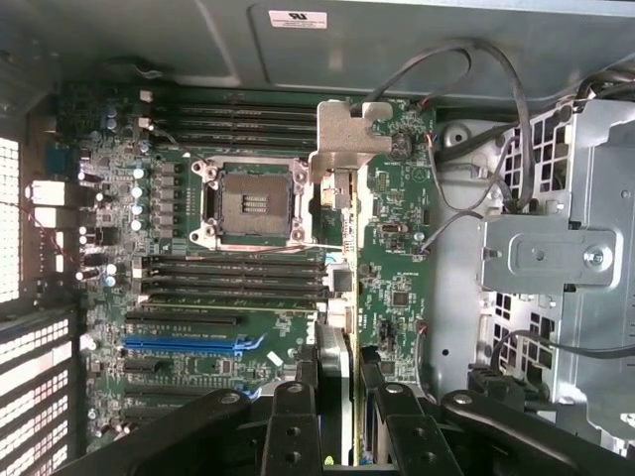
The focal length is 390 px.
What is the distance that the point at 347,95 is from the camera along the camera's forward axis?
311mm

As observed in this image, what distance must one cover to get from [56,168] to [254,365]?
223 mm

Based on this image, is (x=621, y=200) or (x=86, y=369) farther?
(x=86, y=369)

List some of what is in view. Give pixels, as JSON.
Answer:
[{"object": "loose cables", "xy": [523, 119]}, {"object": "gpu", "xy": [348, 248]}]

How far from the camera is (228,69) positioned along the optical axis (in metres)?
0.280

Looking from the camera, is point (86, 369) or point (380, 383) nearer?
point (380, 383)

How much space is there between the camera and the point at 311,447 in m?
0.076

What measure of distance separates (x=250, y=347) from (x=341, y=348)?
18.5 cm

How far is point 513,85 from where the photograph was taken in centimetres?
22.9

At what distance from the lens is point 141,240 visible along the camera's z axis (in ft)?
1.037

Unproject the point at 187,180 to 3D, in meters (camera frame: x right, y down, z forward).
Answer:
(-0.104, -0.050, 0.313)

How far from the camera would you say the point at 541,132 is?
0.277m

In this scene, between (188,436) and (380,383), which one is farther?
(380,383)

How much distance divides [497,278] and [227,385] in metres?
0.225

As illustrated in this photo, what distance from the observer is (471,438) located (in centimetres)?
9.4

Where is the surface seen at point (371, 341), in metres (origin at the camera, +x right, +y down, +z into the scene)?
(0.046, 0.082, 0.324)

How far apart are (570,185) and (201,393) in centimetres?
31.0

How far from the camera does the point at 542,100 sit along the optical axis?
0.307 metres
